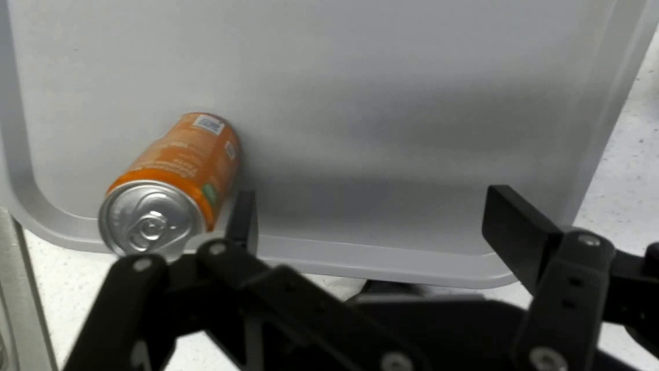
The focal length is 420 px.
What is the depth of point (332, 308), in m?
0.083
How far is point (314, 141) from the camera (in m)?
0.299
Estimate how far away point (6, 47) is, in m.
0.277
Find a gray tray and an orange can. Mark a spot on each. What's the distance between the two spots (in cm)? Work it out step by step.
Gray tray: pixel (415, 76), depth ≈ 27.9 cm
Orange can: pixel (162, 204), depth ≈ 20.5 cm
Difference in the image plane ≈ 16.3 cm
Depth difference = 27.9 - 20.5 = 7.4 cm
Distance = √(difference in the image plane² + depth difference²) = √(16.3² + 7.4²) = 17.9 cm
